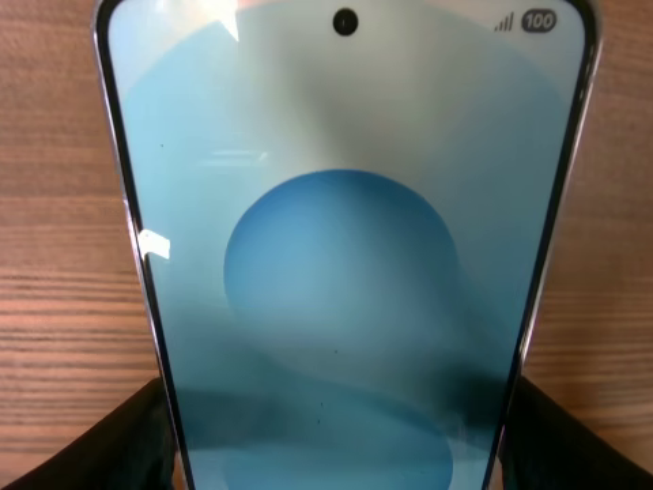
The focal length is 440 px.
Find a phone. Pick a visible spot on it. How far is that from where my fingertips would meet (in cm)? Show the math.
Where the fingertips would meet: pixel (334, 402), depth ≈ 9.5 cm
Phone: pixel (347, 129), depth ≈ 6.7 cm
Forward = object depth − fingertip depth = 6.7 − 9.5 = -2.8 cm
Right of the fingertips ≈ 0.2 cm
Down from the fingertips ≈ -5.1 cm
Distance = √(forward² + right² + down²) = √((-2.8)² + 0.2² + (-5.1)²) = 5.8 cm
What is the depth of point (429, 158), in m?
0.068
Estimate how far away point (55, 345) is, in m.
0.212
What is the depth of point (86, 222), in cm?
19.2
